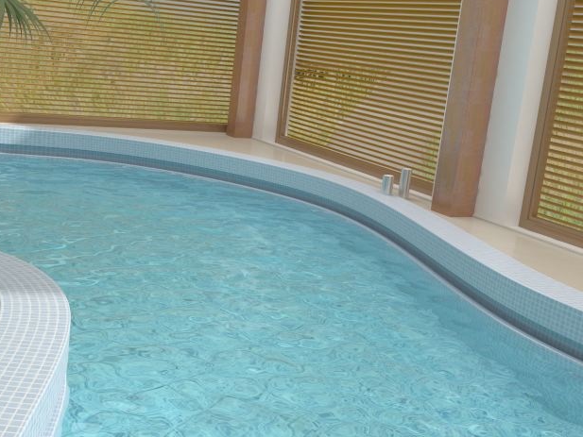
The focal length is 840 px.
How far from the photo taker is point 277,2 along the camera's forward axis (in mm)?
12007

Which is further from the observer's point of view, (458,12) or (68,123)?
(68,123)

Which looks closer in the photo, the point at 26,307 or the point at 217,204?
the point at 26,307

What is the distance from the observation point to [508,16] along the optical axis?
806cm

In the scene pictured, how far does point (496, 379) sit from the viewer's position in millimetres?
5001

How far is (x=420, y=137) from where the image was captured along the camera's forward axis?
17.0 m

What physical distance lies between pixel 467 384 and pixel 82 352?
2172 mm

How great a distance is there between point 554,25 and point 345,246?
9.17 ft

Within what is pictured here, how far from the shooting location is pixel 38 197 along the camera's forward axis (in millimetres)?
8195

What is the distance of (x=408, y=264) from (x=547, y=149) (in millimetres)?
1857

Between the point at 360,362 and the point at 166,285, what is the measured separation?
1.65 meters

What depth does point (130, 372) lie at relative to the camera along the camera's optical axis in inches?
174

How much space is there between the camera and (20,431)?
2964 mm

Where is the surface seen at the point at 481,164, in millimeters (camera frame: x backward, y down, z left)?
(-8391, -531, -1852)

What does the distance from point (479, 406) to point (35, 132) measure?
24.7 ft

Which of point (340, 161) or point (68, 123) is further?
point (68, 123)

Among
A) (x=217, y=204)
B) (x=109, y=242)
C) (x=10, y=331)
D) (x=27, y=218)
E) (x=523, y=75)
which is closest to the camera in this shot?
(x=10, y=331)

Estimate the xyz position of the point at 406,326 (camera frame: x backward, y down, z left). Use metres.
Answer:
(-5.75, 0.72, -0.77)

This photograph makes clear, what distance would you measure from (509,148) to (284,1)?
5.16 metres

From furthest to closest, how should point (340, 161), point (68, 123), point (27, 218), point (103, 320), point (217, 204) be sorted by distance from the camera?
point (68, 123)
point (340, 161)
point (217, 204)
point (27, 218)
point (103, 320)

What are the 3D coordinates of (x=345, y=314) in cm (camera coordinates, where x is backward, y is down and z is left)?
(-581, 66, -36)

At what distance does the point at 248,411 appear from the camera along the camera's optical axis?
415 centimetres

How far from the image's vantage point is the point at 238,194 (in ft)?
31.4
